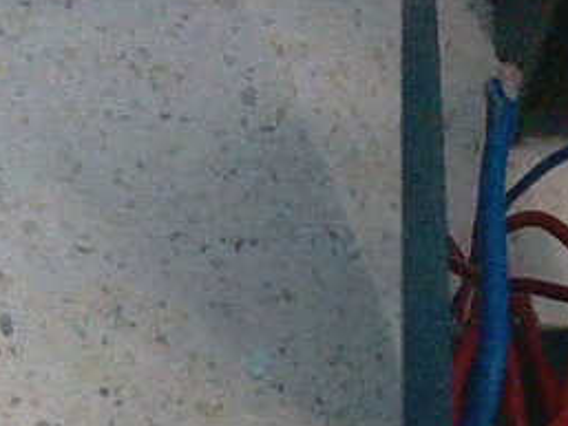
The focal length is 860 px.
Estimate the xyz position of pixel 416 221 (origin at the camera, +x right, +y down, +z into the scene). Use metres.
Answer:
(0.010, 0.001, 0.063)

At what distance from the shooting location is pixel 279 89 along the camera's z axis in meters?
0.238

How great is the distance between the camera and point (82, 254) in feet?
0.757

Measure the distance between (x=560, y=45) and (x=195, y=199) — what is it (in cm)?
10.1

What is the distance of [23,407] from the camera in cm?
22.8

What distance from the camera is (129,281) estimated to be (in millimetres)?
232

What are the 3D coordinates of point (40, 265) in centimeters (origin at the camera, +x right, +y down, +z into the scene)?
(-6.1, 1.4, 22.9)

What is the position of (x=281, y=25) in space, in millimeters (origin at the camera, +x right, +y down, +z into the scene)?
(0, -49, 238)

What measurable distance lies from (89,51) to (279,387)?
10.0 cm

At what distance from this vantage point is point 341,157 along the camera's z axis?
240 mm

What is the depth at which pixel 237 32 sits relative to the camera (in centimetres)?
23.7

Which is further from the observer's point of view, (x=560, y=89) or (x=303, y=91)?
(x=303, y=91)

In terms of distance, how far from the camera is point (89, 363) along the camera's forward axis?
23.1 cm

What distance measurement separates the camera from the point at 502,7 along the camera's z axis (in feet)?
0.765

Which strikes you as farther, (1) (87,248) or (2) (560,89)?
(1) (87,248)

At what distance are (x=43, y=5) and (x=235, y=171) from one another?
2.41 inches

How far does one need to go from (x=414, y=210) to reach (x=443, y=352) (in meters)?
0.011

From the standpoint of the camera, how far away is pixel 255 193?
23.7 cm

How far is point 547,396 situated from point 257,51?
149mm

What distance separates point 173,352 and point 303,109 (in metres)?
0.074
